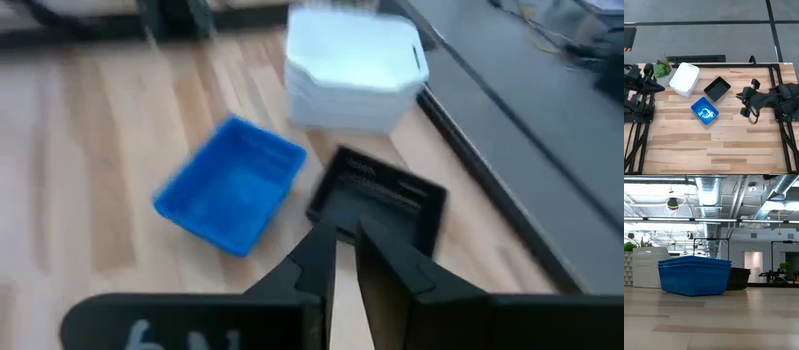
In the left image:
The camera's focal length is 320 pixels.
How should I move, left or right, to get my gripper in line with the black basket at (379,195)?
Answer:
Right.
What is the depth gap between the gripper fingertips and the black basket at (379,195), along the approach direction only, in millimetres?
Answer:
330 millimetres.
